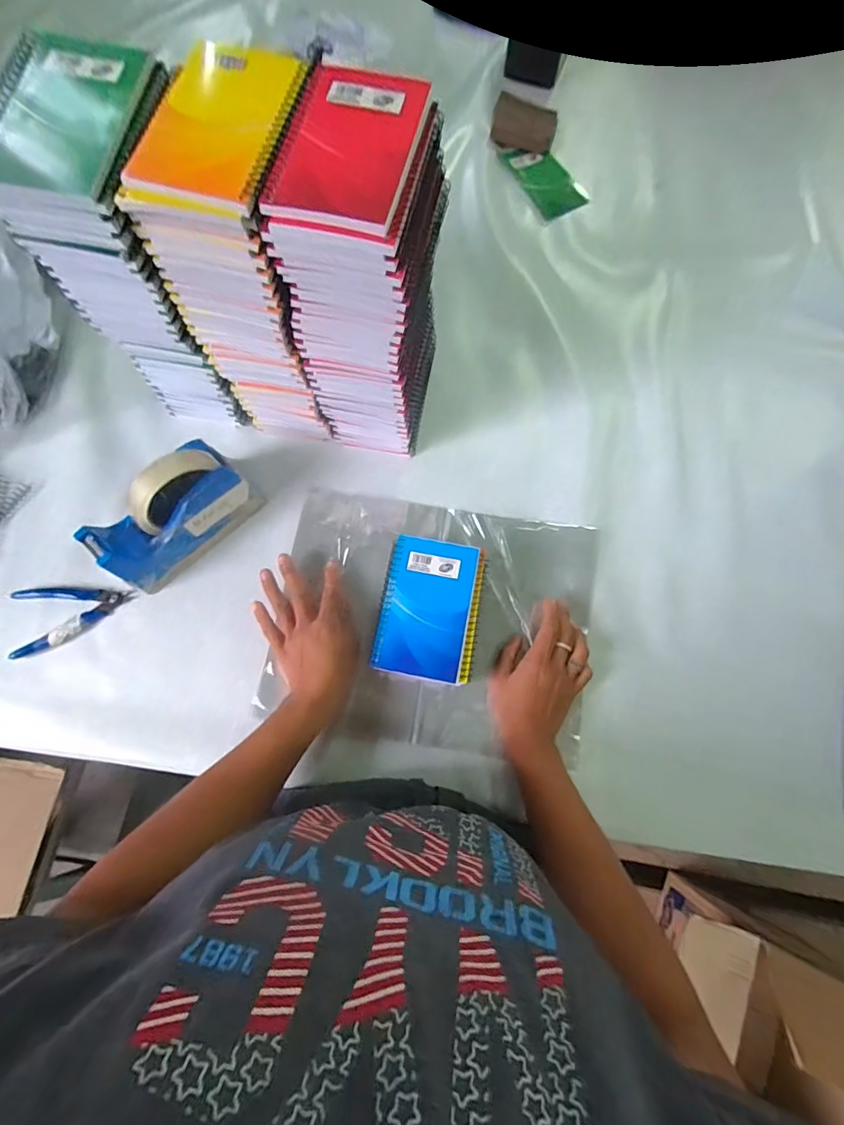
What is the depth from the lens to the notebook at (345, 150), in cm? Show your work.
Opposite edges: (373, 71), (322, 223)
Physical size across the line of sight ≈ 10.4 cm
Size in the image = √((373 - 322)² + (223 - 71)²) = 160 px
Focal length ≈ 470 px
Distance from the camera = focal length × physical size / size in the image = 470 × 10.4 / 160 = 30.6 cm
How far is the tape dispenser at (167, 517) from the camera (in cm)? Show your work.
Opposite edges: (102, 570), (230, 465)
Physical size across the line of sight ≈ 16.8 cm
Size in the image = √((230 - 102)² + (570 - 465)²) = 166 px
Distance from the camera = focal length × physical size / size in the image = 470 × 16.8 / 166 = 47.6 cm
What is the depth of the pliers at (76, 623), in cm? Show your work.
Opposite edges: (8, 657), (135, 595)
Physical size across the line of sight ≈ 15.2 cm
Size in the image = √((135 - 8)² + (657 - 595)²) = 141 px
Distance from the camera = focal length × physical size / size in the image = 470 × 15.2 / 141 = 50.7 cm
